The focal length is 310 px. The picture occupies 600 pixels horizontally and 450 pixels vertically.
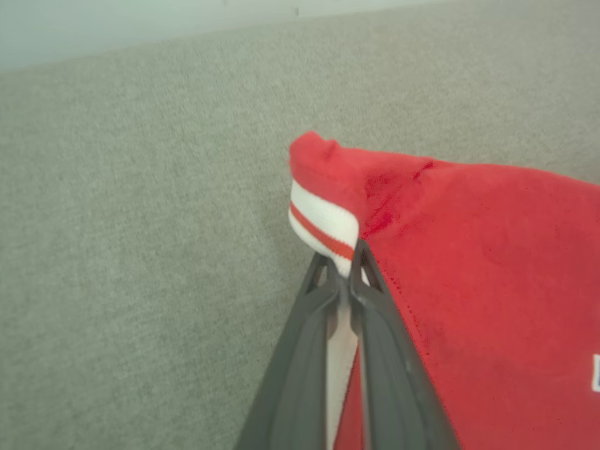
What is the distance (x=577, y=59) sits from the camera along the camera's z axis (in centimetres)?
24.8

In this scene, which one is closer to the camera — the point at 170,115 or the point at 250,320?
the point at 250,320

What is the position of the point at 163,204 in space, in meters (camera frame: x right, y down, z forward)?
(-0.069, -0.011, 0.162)

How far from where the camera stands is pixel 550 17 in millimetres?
285

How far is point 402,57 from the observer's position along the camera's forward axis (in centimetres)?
23.0

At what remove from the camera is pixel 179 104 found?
7.68 inches

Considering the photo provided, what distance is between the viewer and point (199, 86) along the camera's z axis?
0.669ft

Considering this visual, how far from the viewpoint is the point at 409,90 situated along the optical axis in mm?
210

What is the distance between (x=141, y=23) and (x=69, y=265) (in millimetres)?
322

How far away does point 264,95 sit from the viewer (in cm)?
20.1

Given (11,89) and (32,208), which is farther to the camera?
(11,89)

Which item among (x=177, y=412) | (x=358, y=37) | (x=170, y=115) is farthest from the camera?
(x=358, y=37)

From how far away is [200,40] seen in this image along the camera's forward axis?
22.9cm

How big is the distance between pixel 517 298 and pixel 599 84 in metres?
0.24

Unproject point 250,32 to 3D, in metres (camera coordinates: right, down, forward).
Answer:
(-0.038, -0.150, 0.234)

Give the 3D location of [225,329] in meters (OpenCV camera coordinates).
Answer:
(-0.032, 0.045, 0.138)

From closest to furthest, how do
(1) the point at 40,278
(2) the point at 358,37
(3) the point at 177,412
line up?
(3) the point at 177,412 → (1) the point at 40,278 → (2) the point at 358,37

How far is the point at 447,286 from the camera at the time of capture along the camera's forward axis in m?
0.14

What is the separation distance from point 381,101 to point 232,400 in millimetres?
193

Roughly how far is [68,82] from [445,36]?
11.53 inches

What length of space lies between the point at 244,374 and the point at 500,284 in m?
0.13

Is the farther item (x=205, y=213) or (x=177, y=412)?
(x=205, y=213)

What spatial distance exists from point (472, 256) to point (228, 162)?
0.454 feet
